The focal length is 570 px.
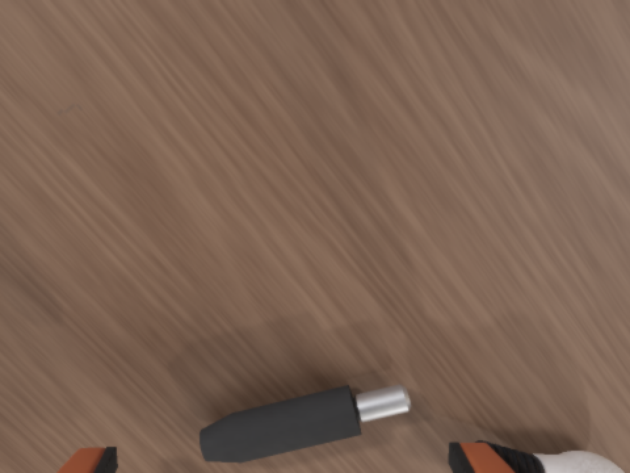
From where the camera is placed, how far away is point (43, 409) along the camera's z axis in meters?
0.12

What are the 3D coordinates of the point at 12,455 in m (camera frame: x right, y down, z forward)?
(-0.067, 0.048, 0.122)

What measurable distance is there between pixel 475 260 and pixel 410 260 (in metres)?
0.01

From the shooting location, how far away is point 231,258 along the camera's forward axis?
110 millimetres

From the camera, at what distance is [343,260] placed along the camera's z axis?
4.38 inches

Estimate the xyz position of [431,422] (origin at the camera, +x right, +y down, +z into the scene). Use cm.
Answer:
(2.5, 4.0, 12.4)

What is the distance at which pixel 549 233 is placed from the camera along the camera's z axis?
0.366 ft

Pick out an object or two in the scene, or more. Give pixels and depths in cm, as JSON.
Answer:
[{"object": "plug", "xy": [298, 423], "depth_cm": 11.2}]

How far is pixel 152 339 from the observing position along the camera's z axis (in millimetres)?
115

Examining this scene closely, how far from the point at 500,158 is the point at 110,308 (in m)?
0.08

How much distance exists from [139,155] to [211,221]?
0.02 metres

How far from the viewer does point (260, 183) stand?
0.11m

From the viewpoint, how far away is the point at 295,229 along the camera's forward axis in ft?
0.36

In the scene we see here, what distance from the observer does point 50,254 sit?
0.11 meters

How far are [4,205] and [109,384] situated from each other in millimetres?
42
